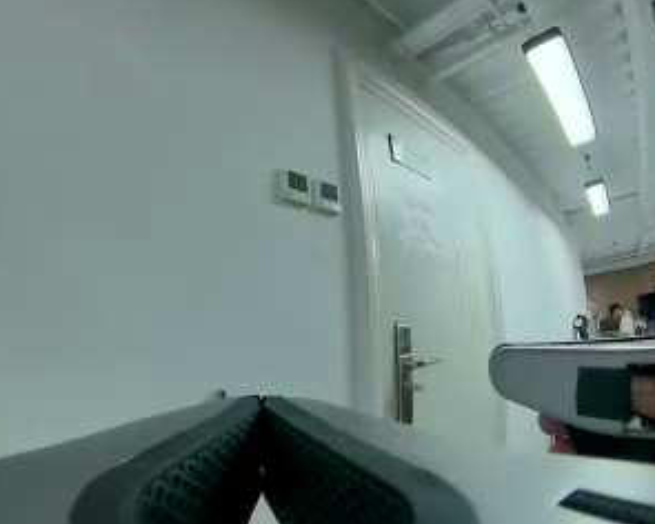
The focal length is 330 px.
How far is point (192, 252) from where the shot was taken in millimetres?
655

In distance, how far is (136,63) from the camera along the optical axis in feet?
2.017

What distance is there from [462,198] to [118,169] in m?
1.642

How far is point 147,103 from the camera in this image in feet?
2.053

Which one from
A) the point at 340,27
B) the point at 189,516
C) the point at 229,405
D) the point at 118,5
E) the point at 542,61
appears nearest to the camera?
the point at 189,516

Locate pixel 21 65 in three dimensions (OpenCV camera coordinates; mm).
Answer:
(-599, -396, 429)

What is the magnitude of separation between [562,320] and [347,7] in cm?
353.1

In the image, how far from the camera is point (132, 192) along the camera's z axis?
58.0 centimetres

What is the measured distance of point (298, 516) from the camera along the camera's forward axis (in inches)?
3.49

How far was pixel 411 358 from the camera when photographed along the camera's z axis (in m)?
1.149

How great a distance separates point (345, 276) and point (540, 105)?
8.547 ft

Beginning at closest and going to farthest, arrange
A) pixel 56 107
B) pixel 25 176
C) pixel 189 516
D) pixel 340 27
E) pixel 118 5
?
pixel 189 516 < pixel 25 176 < pixel 56 107 < pixel 118 5 < pixel 340 27

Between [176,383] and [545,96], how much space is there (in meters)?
3.078

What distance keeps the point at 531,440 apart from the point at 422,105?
2.189 m

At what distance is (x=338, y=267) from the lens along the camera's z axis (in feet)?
3.161

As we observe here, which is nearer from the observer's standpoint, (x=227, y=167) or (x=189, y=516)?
(x=189, y=516)

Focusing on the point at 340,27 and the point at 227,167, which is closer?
the point at 227,167

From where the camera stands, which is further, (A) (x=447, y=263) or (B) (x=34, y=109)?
(A) (x=447, y=263)

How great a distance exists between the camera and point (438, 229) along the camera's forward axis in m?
1.467

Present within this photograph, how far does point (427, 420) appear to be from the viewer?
1182 millimetres

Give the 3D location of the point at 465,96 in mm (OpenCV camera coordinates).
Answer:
(1054, -1196, 2296)

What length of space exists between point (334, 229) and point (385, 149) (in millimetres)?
506

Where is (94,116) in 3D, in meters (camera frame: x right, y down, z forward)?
(-0.466, -0.297, 0.537)
